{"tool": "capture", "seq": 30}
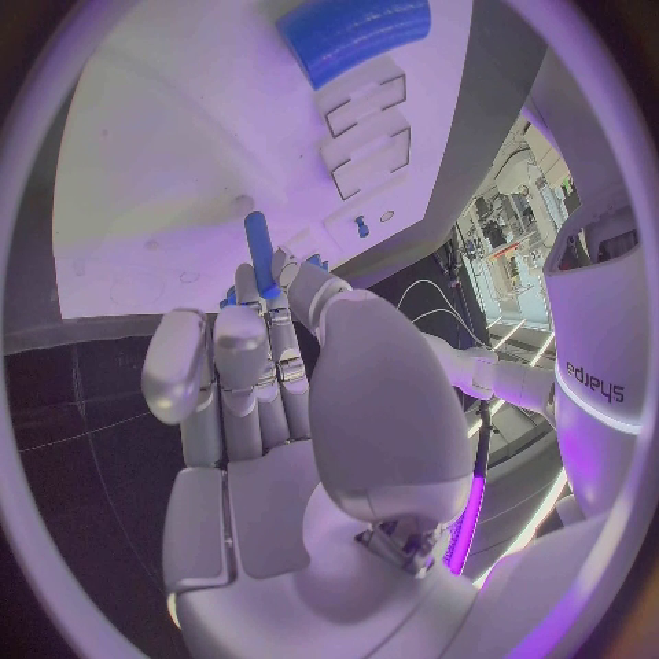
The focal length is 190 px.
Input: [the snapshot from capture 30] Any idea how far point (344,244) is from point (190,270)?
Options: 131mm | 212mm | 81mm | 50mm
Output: 212mm
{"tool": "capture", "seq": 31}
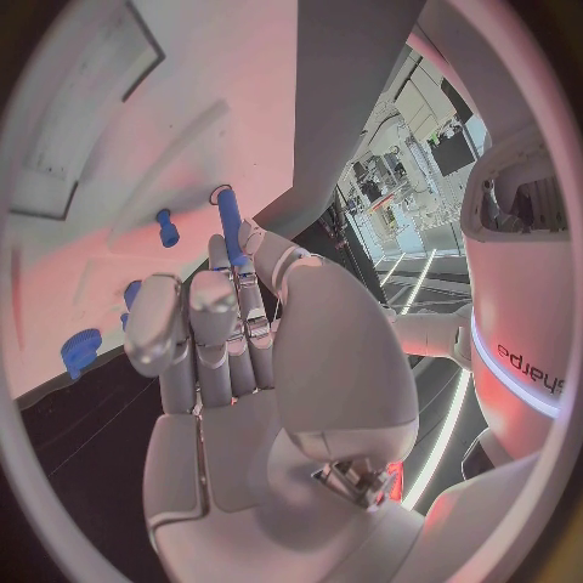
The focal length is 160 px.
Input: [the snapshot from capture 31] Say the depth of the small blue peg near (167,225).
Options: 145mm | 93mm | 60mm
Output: 93mm
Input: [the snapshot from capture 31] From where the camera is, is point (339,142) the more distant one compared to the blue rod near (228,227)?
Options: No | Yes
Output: Yes
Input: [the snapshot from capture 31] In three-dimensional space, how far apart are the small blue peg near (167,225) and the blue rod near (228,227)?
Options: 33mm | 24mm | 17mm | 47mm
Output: 47mm
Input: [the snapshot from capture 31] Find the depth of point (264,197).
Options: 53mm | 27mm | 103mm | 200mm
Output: 200mm
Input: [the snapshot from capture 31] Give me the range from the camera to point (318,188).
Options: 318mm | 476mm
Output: 318mm
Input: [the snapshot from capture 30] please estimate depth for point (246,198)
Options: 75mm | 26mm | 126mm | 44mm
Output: 126mm
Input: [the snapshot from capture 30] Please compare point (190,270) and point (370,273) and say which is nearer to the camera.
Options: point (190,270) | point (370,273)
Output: point (190,270)
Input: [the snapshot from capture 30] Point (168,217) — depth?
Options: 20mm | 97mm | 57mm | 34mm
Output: 97mm
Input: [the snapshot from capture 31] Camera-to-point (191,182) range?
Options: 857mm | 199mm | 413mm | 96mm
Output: 96mm
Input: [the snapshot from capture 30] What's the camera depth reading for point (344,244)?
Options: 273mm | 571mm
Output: 273mm
